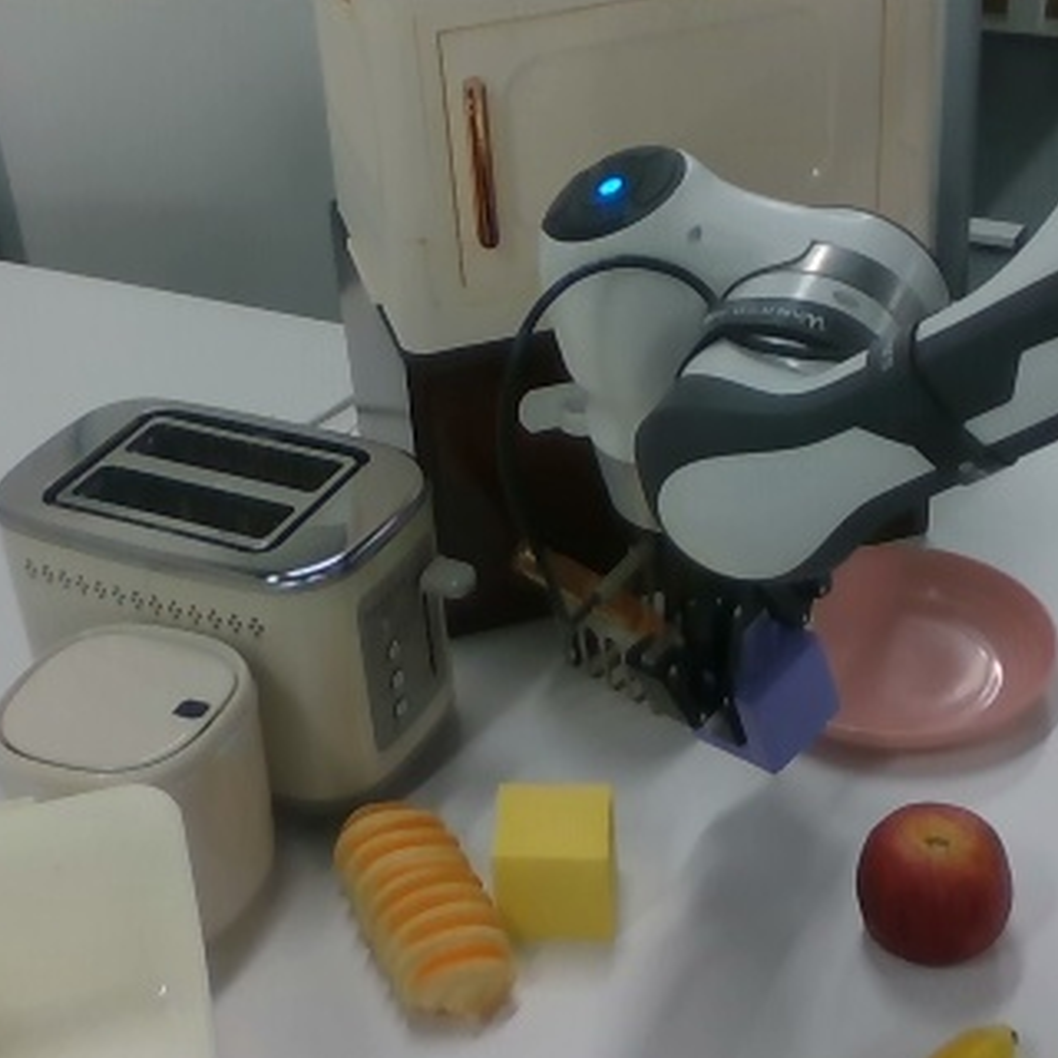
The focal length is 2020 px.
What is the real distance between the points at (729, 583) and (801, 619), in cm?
10.6
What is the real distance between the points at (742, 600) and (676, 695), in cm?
6.1
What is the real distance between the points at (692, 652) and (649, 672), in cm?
4.7
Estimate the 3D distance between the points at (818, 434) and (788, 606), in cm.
30.6
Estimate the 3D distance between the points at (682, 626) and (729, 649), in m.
0.031
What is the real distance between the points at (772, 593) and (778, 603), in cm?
1.4
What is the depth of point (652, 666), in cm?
101.9
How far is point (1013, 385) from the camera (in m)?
0.725
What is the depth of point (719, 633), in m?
1.039
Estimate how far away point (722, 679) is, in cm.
104.9
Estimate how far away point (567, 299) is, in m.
0.887
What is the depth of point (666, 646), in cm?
102.4
